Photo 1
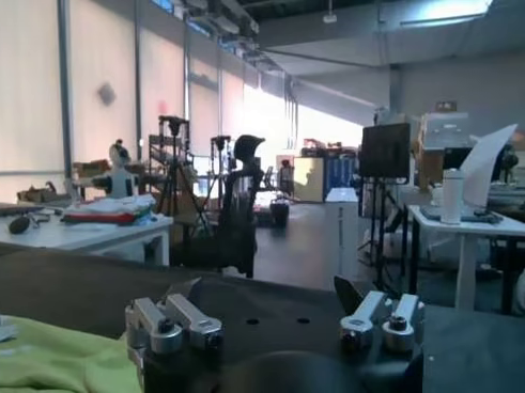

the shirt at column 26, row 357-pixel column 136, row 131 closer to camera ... shirt at column 26, row 357
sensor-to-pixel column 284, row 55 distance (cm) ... 680
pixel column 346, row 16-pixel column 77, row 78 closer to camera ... pixel column 77, row 78
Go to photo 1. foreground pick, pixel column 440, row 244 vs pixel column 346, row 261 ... pixel column 346, row 261
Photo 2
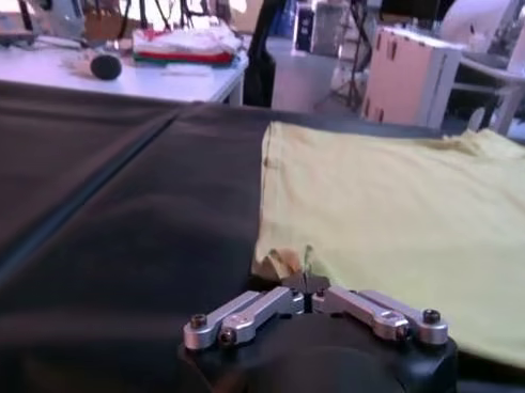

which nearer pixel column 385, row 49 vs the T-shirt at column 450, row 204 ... T-shirt at column 450, row 204
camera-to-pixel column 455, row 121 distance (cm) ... 333
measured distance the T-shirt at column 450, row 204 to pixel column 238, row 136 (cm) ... 34
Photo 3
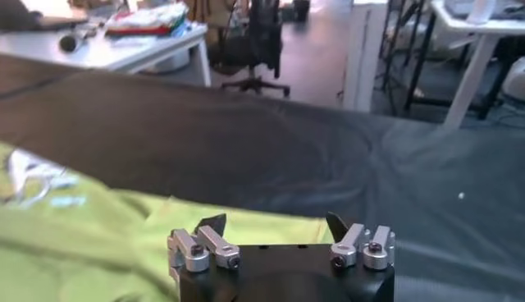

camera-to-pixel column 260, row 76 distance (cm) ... 250
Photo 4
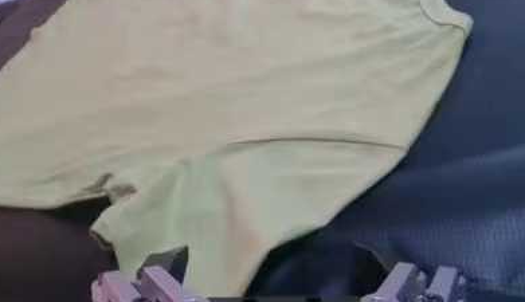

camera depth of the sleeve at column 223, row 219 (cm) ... 29
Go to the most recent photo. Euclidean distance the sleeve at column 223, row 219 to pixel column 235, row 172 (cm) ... 4
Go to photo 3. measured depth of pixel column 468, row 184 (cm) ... 36
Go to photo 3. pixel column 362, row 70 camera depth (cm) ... 107
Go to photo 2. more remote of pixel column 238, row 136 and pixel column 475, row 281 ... pixel column 238, row 136
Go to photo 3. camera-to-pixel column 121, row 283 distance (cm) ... 25
